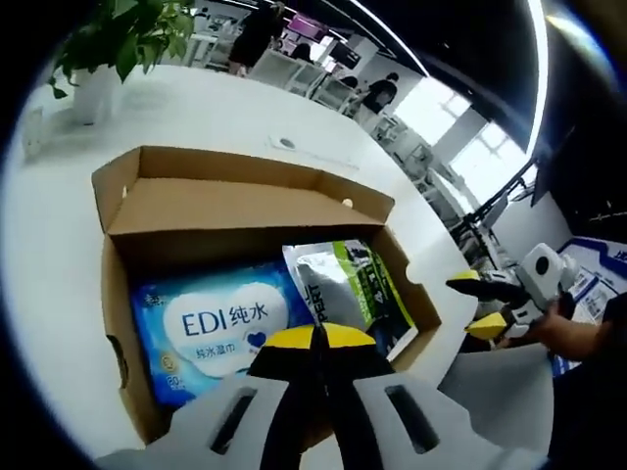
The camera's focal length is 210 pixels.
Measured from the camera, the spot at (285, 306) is 18 cm away.
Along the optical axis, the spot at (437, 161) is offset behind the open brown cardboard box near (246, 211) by 406 cm.
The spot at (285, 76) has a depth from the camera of 161 cm.
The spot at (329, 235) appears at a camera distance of 22 cm.
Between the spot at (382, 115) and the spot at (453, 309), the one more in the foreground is the spot at (453, 309).
